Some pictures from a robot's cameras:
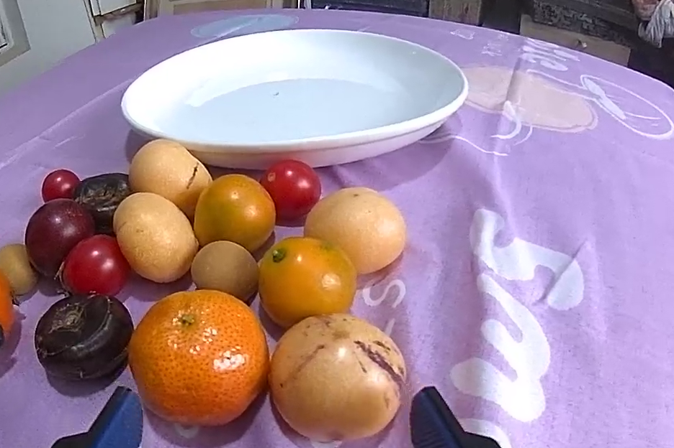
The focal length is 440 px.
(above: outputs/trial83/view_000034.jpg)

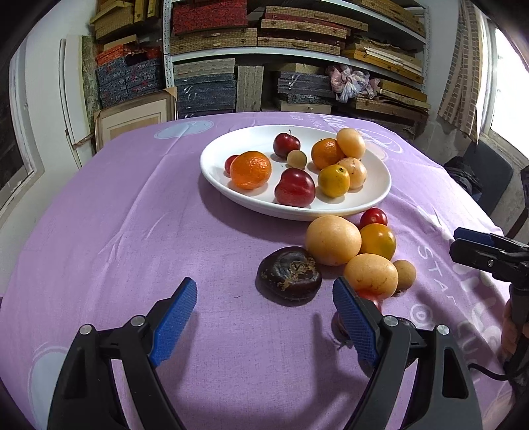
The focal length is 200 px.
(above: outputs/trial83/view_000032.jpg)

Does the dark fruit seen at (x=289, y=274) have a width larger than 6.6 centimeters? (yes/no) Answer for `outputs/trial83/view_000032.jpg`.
no
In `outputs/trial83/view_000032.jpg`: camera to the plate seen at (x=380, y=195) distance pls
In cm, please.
It's 19.3 centimeters away.
